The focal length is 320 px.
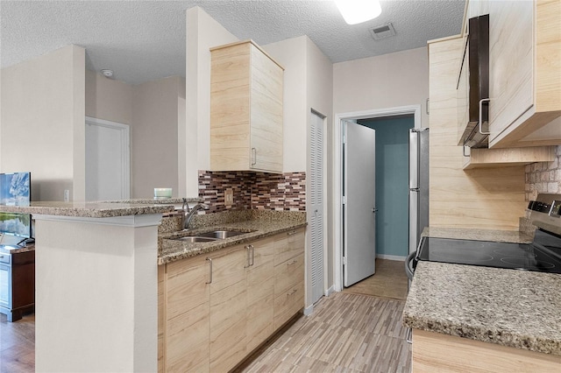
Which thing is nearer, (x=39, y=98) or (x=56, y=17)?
(x=56, y=17)

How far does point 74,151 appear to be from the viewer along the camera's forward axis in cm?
326

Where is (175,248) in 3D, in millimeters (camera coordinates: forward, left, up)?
(1643, 536, -316)

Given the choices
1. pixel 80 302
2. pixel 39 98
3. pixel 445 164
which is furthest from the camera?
pixel 39 98

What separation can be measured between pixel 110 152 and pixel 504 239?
4.47m

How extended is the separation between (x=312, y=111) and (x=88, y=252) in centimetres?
237

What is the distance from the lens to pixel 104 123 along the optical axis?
4219mm

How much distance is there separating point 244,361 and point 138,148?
11.2 feet

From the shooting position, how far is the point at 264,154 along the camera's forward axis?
2.71 metres

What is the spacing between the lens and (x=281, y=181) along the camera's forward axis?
312cm

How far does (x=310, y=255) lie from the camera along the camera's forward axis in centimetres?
311

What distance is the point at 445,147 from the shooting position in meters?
2.28

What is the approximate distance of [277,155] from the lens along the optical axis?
9.71 feet

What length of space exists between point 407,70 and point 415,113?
46cm

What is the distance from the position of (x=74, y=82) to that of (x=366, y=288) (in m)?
3.84

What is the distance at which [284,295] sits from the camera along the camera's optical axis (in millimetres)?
2576

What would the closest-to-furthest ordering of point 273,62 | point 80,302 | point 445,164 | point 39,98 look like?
point 80,302
point 445,164
point 273,62
point 39,98

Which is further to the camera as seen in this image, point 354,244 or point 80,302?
point 354,244

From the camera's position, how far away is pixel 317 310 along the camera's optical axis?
122 inches

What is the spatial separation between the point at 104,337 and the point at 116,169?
140 inches

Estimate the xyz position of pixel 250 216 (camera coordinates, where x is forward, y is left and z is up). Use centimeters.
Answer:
(323, 30, -30)

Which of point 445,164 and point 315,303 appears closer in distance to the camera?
point 445,164

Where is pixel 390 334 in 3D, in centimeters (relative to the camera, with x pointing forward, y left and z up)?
(259, -89, -119)
